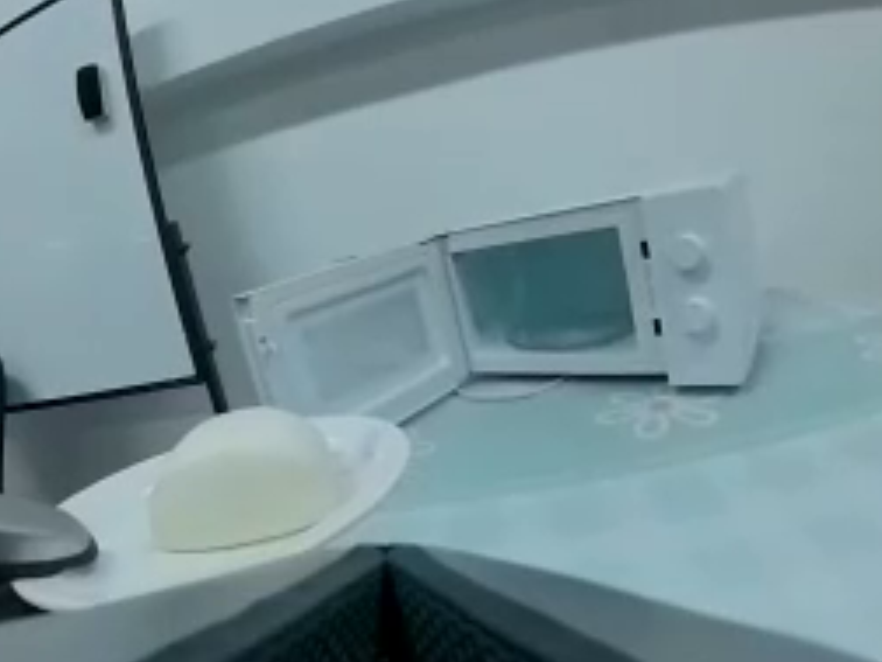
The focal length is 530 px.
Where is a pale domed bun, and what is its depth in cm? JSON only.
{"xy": [246, 478], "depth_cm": 19.8}
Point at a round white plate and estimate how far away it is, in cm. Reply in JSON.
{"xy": [131, 565], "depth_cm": 18.2}
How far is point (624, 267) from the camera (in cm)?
66.7
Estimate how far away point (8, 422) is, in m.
1.39
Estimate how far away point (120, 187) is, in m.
1.01
